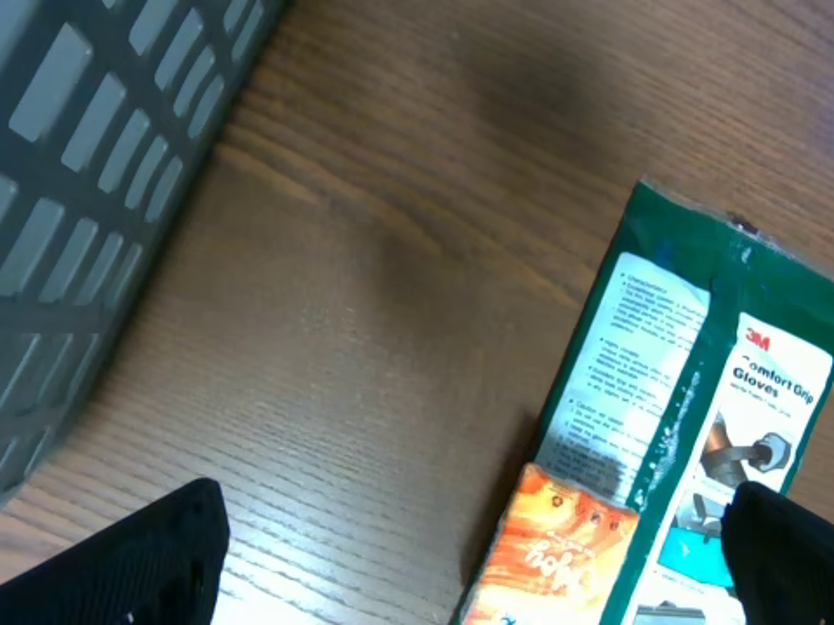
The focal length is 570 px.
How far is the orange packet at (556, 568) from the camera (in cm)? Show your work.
True size ~ 5.2 cm
Endpoints: (494, 542), (609, 591)
Size in the image = sqrt((609 - 494)**2 + (591 - 542)**2) = 125 px
Distance from the camera = focal length * true size / size in the image = 570 * 5.2 / 125 = 23.7 cm
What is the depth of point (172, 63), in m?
0.173
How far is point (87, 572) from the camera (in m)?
0.065
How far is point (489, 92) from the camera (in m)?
0.291
